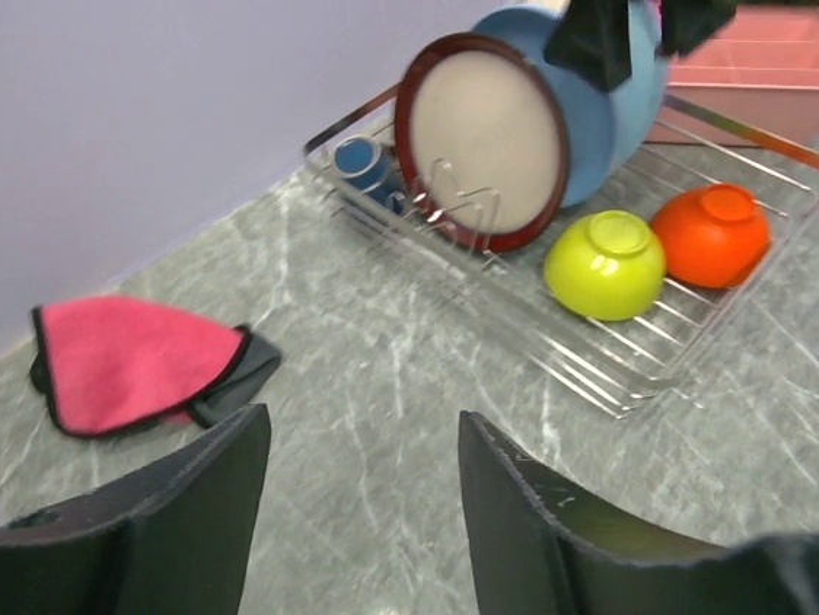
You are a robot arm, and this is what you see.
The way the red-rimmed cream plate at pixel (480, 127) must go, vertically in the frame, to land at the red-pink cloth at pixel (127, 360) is down.
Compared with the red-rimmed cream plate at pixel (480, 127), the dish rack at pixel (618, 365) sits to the right in the photo.
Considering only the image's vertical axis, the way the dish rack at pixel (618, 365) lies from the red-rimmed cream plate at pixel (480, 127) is down.
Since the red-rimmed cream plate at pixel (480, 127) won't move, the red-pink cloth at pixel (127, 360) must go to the right in the image to meet it.
